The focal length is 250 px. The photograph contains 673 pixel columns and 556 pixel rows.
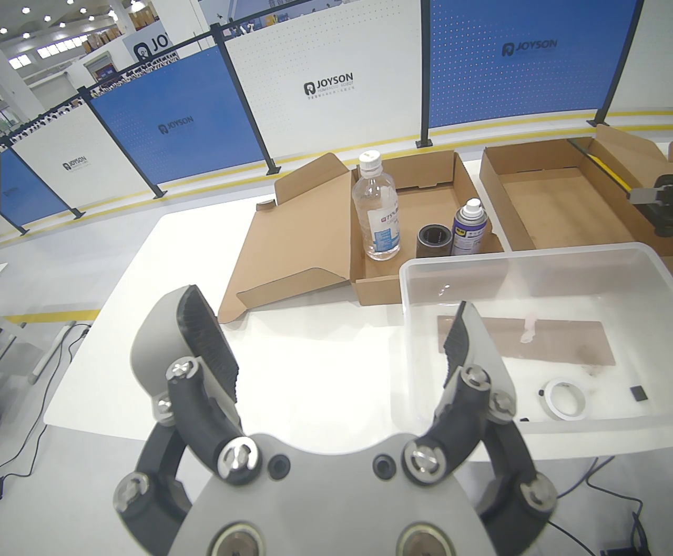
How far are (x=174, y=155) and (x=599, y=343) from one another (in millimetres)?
3434

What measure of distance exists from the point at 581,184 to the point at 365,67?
210.0 centimetres

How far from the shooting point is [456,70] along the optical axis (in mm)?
1830

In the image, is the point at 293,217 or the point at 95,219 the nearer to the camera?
the point at 293,217

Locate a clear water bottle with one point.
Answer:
(376, 206)

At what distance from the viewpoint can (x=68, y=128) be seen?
242.2 centimetres

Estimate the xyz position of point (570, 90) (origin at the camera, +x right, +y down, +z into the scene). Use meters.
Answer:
(1.898, -1.580, 1.783)

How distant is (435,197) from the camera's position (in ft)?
1.738

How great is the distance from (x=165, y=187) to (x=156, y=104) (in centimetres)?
100.0

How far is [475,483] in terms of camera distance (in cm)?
25.3

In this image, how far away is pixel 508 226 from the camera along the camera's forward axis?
0.414 metres

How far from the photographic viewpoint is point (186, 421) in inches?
2.78

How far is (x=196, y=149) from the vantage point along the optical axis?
2551 mm

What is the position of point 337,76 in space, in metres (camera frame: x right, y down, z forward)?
(0.045, -1.708, 1.946)

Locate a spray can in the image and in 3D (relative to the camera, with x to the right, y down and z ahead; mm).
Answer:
[468,226], at (191, -87, 346)

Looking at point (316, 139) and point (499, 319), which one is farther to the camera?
point (316, 139)

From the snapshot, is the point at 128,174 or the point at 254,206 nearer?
the point at 254,206

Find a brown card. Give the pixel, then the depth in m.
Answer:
(551, 341), 0.318 m

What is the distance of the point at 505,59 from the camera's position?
1.722 metres

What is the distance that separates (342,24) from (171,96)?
1.598 m

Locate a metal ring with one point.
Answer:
[565,399]
